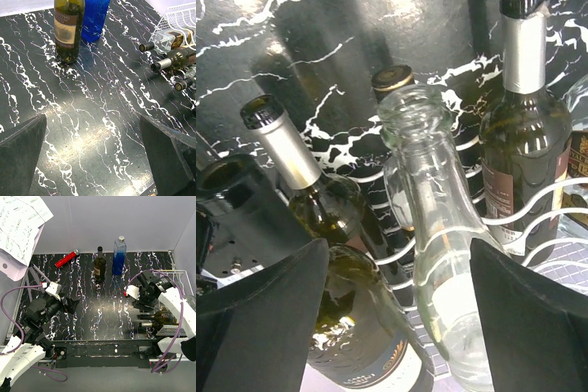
Q1. is the green wine bottle near (314, 205) nearer to camera compared to the silver capsule near (524, 56)
A1. no

Q2. Looking at this photo, what's the depth of the spot at (397, 36)?
A2. approximately 24.2 centimeters

Q3. Is the spot at (325, 21) farther from the camera than the spot at (563, 221), or is it the other way around?
A3. the spot at (563, 221)

Q4. Give the depth of the spot at (222, 305) relative to the camera.
A4. approximately 6.9 centimeters

Q5. Please report the distance between the lens and the spot at (564, 357).
A5. approximately 6.1 centimeters

